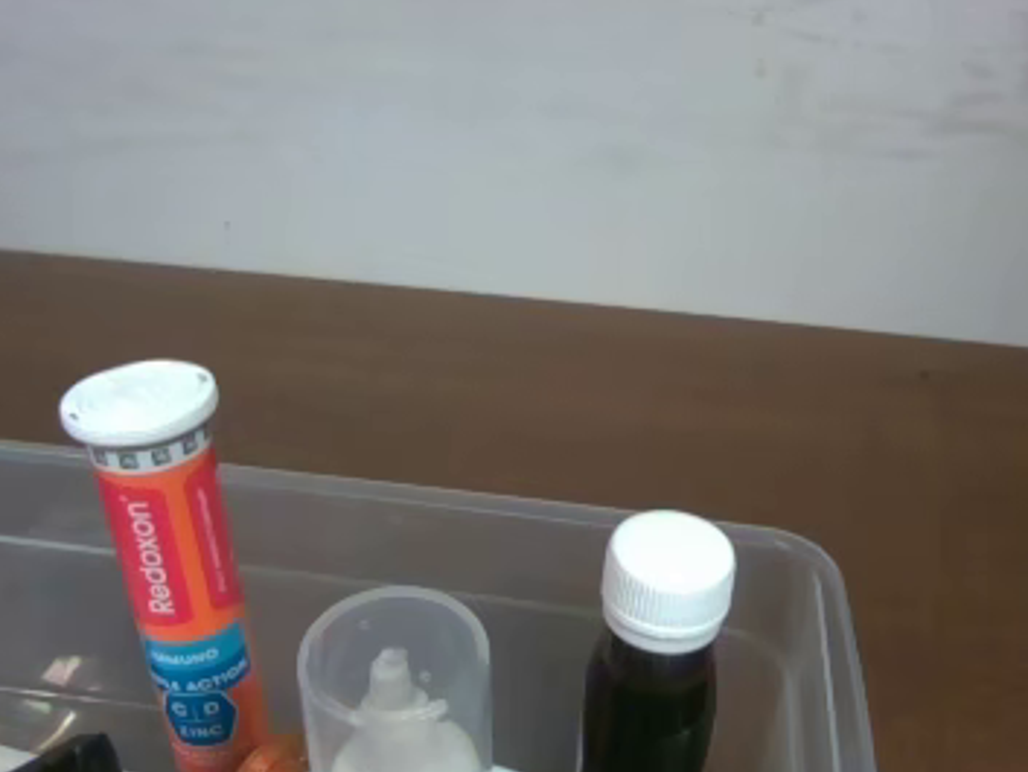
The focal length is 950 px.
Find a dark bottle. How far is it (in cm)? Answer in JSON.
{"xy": [650, 703], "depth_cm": 22.6}
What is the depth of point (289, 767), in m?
0.24
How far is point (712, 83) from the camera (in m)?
0.56
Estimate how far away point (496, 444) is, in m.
0.49
